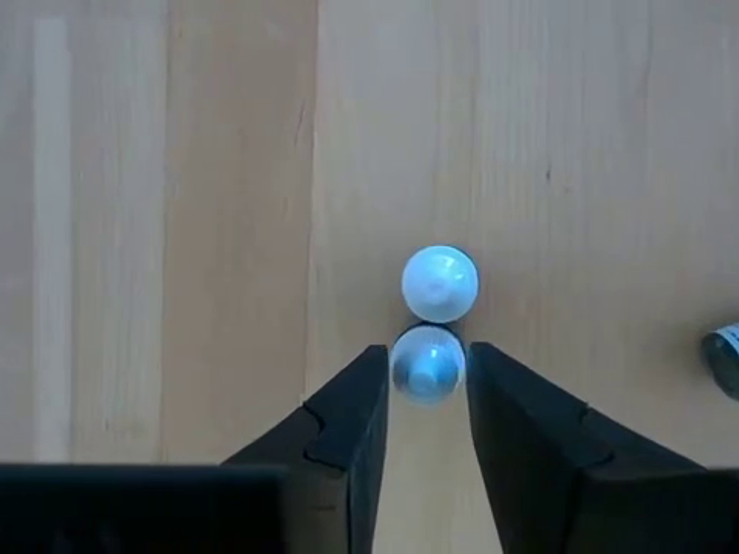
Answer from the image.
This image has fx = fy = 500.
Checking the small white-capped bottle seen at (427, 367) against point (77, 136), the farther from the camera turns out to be point (77, 136).
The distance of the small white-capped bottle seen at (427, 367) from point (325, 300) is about 45 millimeters.
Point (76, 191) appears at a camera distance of 160 millimeters.
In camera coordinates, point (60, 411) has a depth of 164 millimeters.
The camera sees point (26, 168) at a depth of 162 millimeters.
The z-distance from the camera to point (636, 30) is 129 millimeters.
